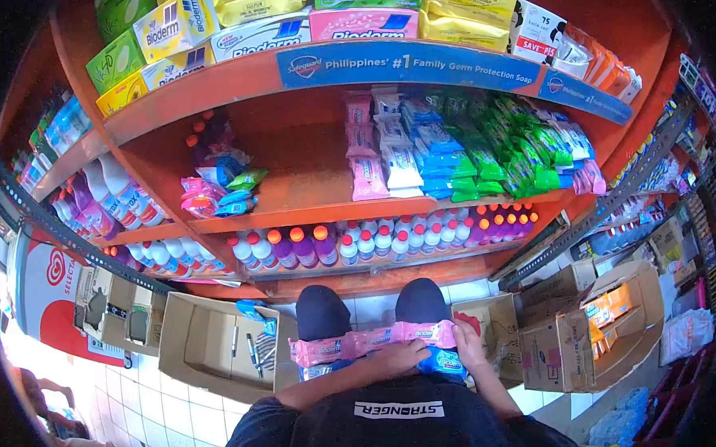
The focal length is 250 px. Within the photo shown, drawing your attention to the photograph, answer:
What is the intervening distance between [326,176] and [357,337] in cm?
34.2

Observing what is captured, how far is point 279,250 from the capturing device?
586 mm

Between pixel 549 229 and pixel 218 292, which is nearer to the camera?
pixel 549 229

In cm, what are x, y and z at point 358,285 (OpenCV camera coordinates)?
(0.3, 23.9, 92.7)

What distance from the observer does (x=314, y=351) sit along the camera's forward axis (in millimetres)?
453

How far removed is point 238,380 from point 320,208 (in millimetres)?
873

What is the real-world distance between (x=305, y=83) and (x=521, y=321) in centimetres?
94.3

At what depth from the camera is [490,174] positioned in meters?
0.411

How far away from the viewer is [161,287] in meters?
0.657

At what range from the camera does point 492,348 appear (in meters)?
0.799

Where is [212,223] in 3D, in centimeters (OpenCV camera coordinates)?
(-28.3, 0.0, 41.8)

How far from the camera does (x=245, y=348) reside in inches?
33.20

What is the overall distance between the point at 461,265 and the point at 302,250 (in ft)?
2.179

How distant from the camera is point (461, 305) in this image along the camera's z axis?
3.026ft

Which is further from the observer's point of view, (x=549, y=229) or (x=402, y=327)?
(x=549, y=229)

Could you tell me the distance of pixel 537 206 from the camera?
0.592 meters

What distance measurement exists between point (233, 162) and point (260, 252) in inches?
9.67

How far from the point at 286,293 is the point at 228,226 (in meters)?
0.535

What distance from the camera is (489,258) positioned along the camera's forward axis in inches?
35.27

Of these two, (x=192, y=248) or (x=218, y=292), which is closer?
(x=192, y=248)

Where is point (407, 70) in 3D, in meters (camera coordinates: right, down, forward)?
(0.049, -0.155, 0.210)

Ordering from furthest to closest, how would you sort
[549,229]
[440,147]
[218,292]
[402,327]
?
[218,292] > [549,229] > [402,327] > [440,147]

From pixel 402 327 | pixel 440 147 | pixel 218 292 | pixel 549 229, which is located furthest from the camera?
pixel 218 292
